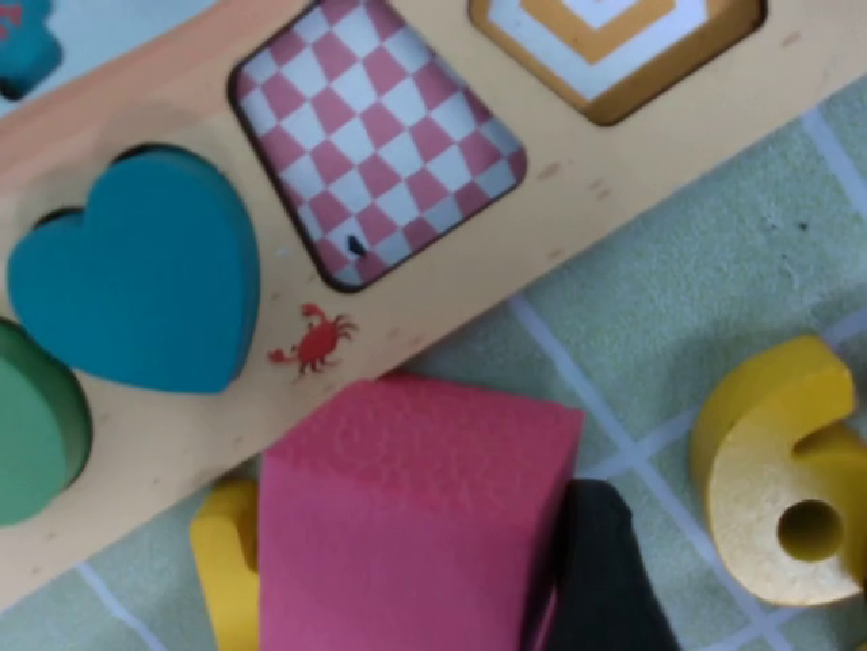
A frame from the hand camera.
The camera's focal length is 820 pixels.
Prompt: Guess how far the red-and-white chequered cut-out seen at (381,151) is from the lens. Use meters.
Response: 0.117 m, roughly.

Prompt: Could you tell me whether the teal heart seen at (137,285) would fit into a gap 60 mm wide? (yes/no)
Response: Yes.

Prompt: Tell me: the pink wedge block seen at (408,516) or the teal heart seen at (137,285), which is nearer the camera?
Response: I'd say the pink wedge block.

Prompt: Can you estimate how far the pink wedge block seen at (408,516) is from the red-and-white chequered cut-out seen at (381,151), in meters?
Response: Close to 0.052 m.

